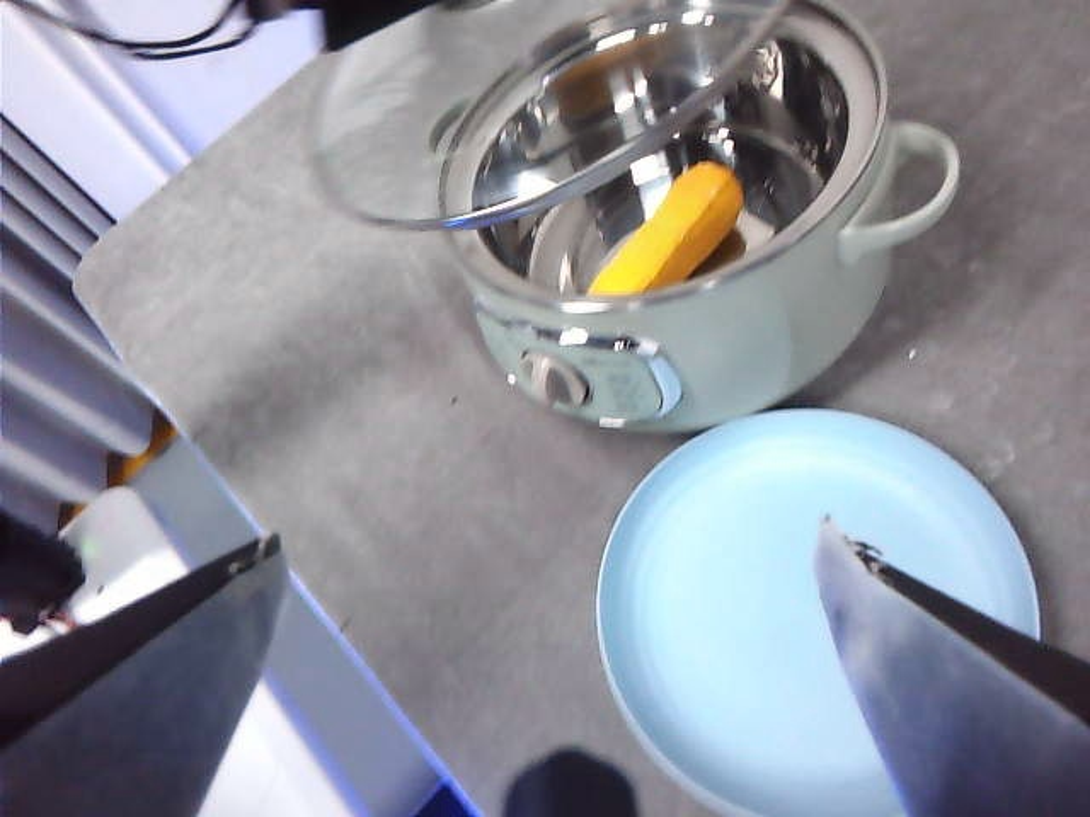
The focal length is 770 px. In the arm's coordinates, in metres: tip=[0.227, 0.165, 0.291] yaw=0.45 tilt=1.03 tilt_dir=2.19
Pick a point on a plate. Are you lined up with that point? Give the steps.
Plate: at (724, 676)
Where the gripper would land if lowered straight down: (712, 815)
Offset right in the image ≈ 0.014 m
Offset up in the image ≈ 0.060 m
Image right, in the arm's axes = (cos(yaw), sin(yaw)) = (cos(0.45), sin(0.45)) = (0.900, 0.435)
Image up, in the arm's axes = (-sin(yaw), cos(yaw)) = (-0.435, 0.900)
Move = offset right × image right + offset up × image up = 0.014 × (0.900, 0.435) + 0.060 × (-0.435, 0.900) = (-0.013, 0.060) m
Goal = tip + move = (0.227, 0.165) + (-0.013, 0.060) = (0.214, 0.225) m
Distance to move = √((-0.013)² + 0.060²) = 0.061 m
Lined up (within 0.02 m)? 0.061 ≥ 0.02, so no
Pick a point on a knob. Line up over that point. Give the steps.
Knob: at (554, 382)
Where the gripper would land if lowered straight down: (712, 815)
Offset right in the image ≈ -0.050 m
Offset up in the image ≈ 0.189 m
Image right, in the arm's axes = (cos(yaw), sin(yaw)) = (cos(0.45), sin(0.45)) = (0.900, 0.435)
Image up, in the arm's axes = (-sin(yaw), cos(yaw)) = (-0.435, 0.900)
Move = offset right × image right + offset up × image up = -0.050 × (0.900, 0.435) + 0.189 × (-0.435, 0.900) = (-0.127, 0.148) m
Goal = tip + move = (0.227, 0.165) + (-0.127, 0.148) = (0.100, 0.313) m
Distance to move = √((-0.127)² + 0.148²) = 0.195 m
Already lined up (within 0.02 m)? 0.195 ≥ 0.02, so no
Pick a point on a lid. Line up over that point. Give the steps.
Lid: at (535, 94)
Where the gripper would land if lowered straight down: (712, 815)
Offset right in the image ≈ -0.051 m
Offset up in the image ≈ 0.375 m
Image right, in the arm's axes = (cos(yaw), sin(yaw)) = (cos(0.45), sin(0.45)) = (0.900, 0.435)
Image up, in the arm's axes = (-sin(yaw), cos(yaw)) = (-0.435, 0.900)
Move = offset right × image right + offset up × image up = -0.051 × (0.900, 0.435) + 0.375 × (-0.435, 0.900) = (-0.209, 0.315) m
Goal = tip + move = (0.227, 0.165) + (-0.209, 0.315) = (0.018, 0.480) m
Distance to move = √((-0.209)² + 0.315²) = 0.378 m
Already lined up (within 0.02 m)? 0.378 ≥ 0.02, so no
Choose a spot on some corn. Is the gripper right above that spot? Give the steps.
Corn: at (699, 211)
Where the gripper would land if lowered straight down: (712, 815)
Offset right in the image ≈ 0.036 m
Offset up in the image ≈ 0.283 m
Image right, in the arm's axes = (cos(yaw), sin(yaw)) = (cos(0.45), sin(0.45)) = (0.900, 0.435)
Image up, in the arm's axes = (-sin(yaw), cos(yaw)) = (-0.435, 0.900)
Move = offset right × image right + offset up × image up = 0.036 × (0.900, 0.435) + 0.283 × (-0.435, 0.900) = (-0.091, 0.270) m
Goal = tip + move = (0.227, 0.165) + (-0.091, 0.270) = (0.136, 0.435) m
Distance to move = √((-0.091)² + 0.270²) = 0.285 m
Lined up (within 0.02 m)? 0.285 ≥ 0.02, so no
